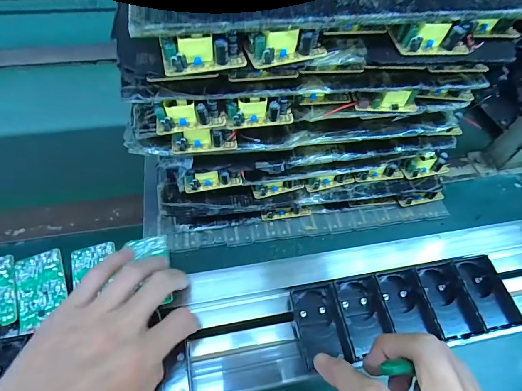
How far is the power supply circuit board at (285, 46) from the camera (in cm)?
26.4
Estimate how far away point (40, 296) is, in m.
0.283
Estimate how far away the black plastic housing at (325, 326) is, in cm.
30.9
